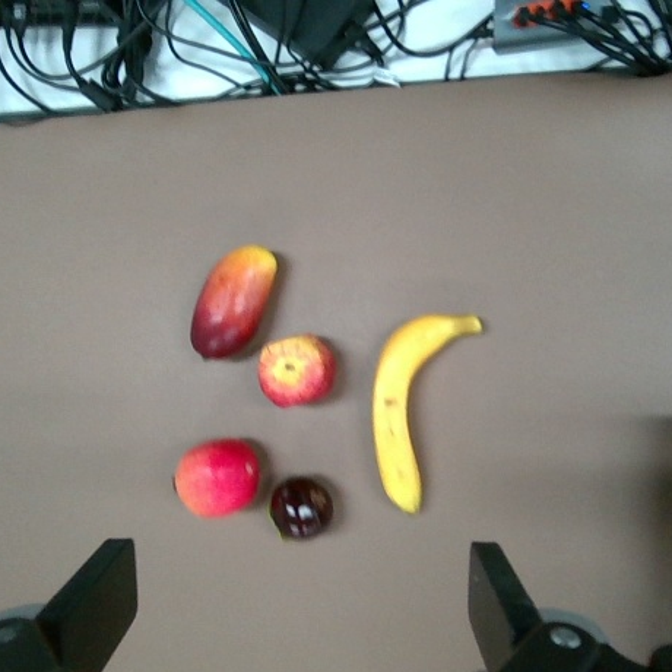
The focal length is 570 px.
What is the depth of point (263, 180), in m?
0.590
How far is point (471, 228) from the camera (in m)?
0.542
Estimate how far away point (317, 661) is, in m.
0.561
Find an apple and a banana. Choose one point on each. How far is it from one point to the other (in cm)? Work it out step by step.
Apple: pixel (298, 364), depth ≈ 50.9 cm
Banana: pixel (422, 336), depth ≈ 51.5 cm
Difference in the image plane ≈ 11.5 cm
Depth difference = 51.5 - 50.9 = 0.6 cm
Total distance = sqrt(difference in the image plane^2 + depth difference^2) = sqrt(11.5^2 + 0.6^2) = 11.5 cm
